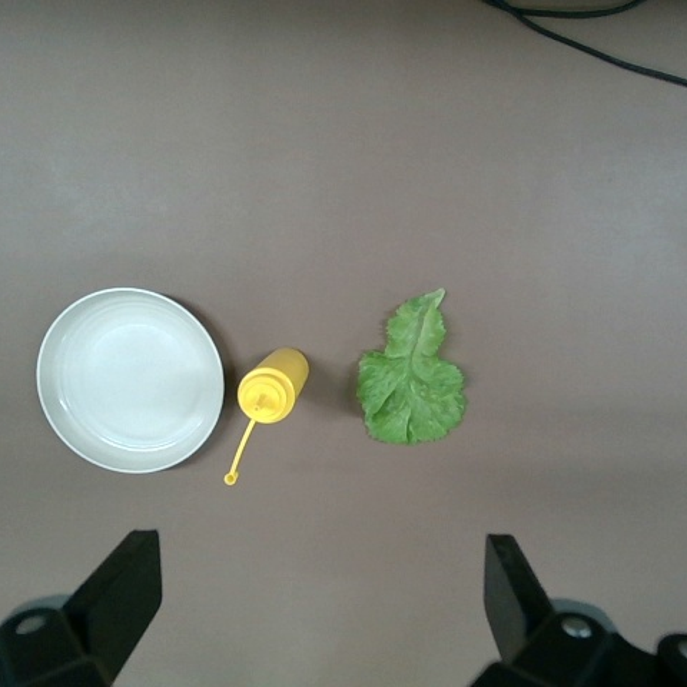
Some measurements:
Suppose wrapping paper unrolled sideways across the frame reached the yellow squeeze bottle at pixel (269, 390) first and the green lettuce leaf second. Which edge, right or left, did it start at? Left.
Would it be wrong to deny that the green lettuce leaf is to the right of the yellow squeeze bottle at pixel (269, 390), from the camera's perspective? Yes.
